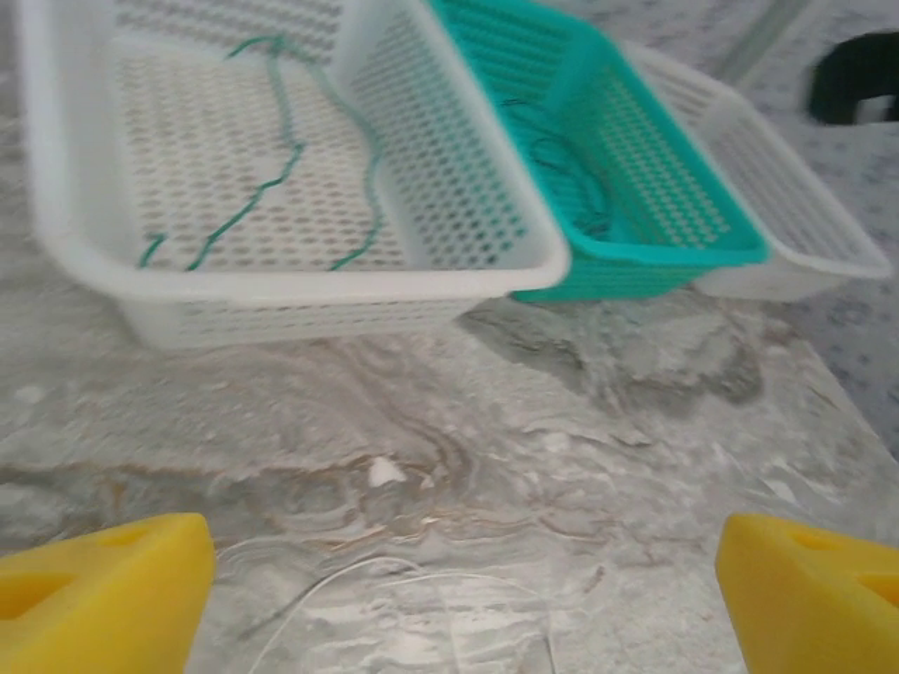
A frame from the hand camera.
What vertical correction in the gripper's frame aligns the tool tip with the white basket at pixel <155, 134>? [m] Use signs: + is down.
-0.036
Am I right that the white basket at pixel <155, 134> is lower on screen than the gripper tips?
No
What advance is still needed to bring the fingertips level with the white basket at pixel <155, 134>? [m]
0.326
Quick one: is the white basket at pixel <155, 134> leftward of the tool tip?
Yes
